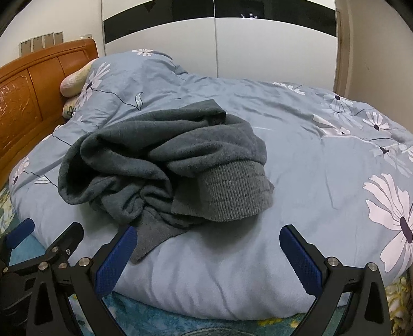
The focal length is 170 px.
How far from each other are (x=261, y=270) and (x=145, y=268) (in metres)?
0.114

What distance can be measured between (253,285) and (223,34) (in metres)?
1.308

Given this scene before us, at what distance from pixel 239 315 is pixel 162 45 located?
1.457 metres

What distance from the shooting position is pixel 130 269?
14.2 centimetres

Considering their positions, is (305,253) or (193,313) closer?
(305,253)

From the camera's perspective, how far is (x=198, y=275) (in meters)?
0.134

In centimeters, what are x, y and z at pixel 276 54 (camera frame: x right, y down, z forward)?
(48.6, -81.3, 92.5)

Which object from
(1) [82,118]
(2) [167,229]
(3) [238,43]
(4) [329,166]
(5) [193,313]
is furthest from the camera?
(3) [238,43]

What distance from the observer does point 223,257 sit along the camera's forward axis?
139 millimetres

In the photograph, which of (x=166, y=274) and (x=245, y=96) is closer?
(x=166, y=274)

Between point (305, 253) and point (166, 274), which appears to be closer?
point (305, 253)

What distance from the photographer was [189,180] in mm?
179

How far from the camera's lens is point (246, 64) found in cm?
103.1

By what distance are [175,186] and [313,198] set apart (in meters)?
0.165

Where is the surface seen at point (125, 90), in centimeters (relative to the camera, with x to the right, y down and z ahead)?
(-32.2, -31.1, 57.1)

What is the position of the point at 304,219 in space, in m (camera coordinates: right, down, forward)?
(0.104, 0.053, 0.151)

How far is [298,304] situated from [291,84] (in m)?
0.953

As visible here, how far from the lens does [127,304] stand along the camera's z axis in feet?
0.422

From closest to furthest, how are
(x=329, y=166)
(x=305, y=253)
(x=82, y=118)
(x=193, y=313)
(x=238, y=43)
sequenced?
1. (x=305, y=253)
2. (x=193, y=313)
3. (x=329, y=166)
4. (x=82, y=118)
5. (x=238, y=43)

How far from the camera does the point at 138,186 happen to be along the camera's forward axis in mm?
175

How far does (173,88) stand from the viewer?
2.539ft

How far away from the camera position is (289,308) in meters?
0.100

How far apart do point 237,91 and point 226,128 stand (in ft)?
1.769
